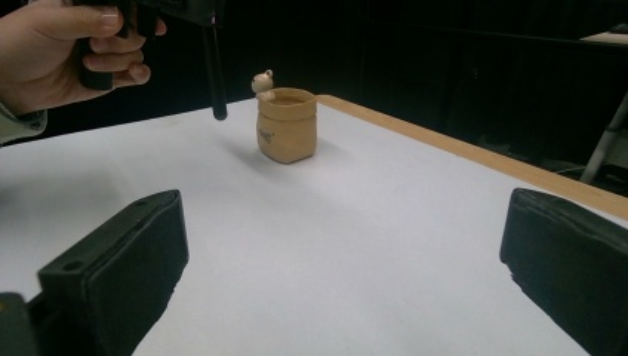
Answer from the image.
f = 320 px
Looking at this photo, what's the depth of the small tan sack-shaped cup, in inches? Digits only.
15.3
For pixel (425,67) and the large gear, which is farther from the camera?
not in this picture
